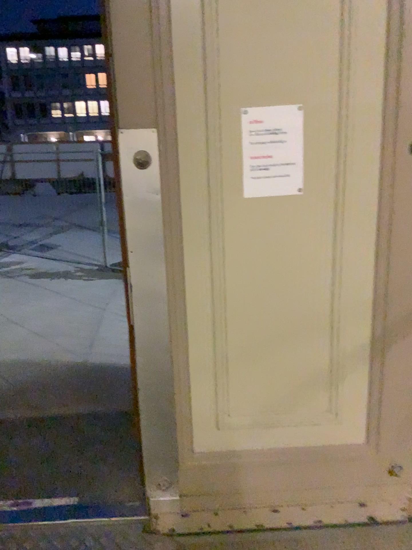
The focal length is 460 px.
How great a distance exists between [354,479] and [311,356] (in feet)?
1.86

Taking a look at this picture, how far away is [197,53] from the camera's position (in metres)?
1.48

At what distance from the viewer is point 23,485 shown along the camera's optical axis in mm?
2141

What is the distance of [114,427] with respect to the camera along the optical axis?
2598 mm

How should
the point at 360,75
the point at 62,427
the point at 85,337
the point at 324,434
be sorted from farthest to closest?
1. the point at 85,337
2. the point at 62,427
3. the point at 324,434
4. the point at 360,75

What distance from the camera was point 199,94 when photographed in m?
1.51

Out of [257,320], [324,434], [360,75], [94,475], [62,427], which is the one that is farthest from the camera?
[62,427]

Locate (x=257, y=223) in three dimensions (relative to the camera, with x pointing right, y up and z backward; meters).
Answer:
(0.19, 0.16, -1.62)

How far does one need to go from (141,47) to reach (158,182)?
43cm

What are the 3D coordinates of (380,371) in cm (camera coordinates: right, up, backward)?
(67, -40, -176)

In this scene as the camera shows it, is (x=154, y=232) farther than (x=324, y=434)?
No

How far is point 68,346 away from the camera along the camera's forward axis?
3.97 metres

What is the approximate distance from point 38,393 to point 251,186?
226 centimetres

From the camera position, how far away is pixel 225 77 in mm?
1503

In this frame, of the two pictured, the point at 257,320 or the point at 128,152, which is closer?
the point at 128,152

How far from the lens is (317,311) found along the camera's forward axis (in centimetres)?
171

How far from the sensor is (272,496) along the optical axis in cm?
187

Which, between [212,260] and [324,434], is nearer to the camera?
[212,260]

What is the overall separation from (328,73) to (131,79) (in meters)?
0.65

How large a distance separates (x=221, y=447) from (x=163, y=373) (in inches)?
15.5

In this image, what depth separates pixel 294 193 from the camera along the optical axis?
5.26 feet

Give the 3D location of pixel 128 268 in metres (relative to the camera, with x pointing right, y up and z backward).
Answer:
(-0.28, 0.00, -1.65)

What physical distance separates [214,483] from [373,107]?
5.06ft
